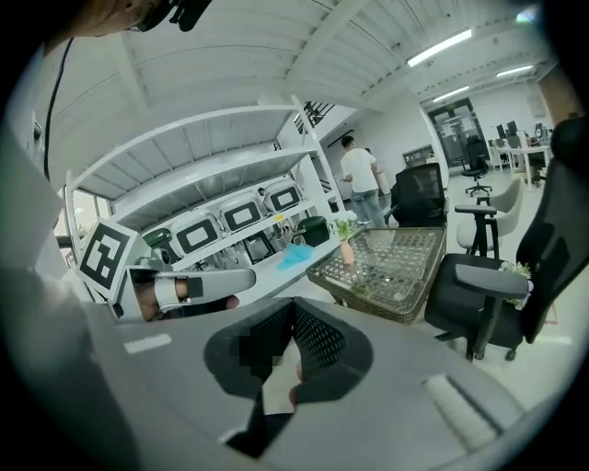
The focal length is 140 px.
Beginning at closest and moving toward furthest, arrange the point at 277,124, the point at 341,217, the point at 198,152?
the point at 341,217
the point at 198,152
the point at 277,124

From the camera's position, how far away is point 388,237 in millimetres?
794

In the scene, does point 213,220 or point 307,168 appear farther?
point 307,168

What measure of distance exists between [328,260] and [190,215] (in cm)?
93.9

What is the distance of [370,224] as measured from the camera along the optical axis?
2.33 m

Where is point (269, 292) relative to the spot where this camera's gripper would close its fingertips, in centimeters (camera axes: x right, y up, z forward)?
(-16.3, -35.2, 73.5)

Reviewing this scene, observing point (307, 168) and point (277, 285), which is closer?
point (277, 285)

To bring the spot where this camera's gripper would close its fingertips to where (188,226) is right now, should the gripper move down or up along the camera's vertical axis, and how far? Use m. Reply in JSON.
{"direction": "up", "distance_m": 0.075}

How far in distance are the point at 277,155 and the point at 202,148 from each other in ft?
2.50

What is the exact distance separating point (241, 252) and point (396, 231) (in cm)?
251.2

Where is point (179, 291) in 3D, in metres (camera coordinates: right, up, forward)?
(-0.108, -0.057, 0.101)

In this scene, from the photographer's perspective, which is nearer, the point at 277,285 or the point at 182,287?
the point at 182,287

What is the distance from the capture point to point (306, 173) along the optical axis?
1.56 meters

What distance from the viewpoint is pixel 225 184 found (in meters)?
1.10

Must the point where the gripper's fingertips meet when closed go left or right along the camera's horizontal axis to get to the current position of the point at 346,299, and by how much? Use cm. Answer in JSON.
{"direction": "right", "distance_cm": 23.2}

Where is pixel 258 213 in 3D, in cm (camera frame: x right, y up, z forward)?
(-27.1, 11.9, 98.3)

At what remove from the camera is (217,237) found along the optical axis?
0.83 meters

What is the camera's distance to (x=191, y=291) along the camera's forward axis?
0.345 feet

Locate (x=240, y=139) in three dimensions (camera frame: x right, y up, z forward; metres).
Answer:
(-0.552, 0.915, 1.198)

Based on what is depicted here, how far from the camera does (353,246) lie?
3.003 feet

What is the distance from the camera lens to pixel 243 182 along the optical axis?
1298mm

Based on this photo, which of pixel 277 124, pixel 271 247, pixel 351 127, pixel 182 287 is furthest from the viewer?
pixel 351 127

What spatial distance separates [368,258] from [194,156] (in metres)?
1.67

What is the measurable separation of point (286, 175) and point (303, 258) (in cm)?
106.9

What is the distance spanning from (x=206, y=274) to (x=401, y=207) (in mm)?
1682

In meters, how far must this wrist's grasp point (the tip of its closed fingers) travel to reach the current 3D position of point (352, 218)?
0.63

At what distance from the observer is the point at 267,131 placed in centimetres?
126.3
